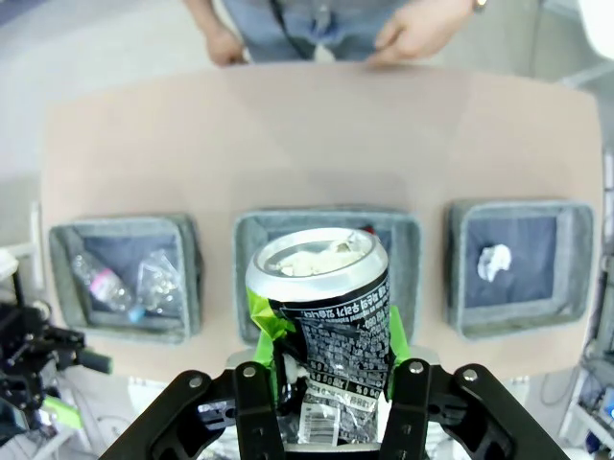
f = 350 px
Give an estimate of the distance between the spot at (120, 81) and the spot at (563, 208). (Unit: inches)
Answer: approximately 70.7 inches
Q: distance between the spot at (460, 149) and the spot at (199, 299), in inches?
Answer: approximately 21.0 inches
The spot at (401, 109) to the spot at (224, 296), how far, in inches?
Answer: approximately 17.7 inches
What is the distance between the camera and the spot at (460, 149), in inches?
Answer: approximately 22.0 inches
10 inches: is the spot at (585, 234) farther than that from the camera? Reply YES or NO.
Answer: YES
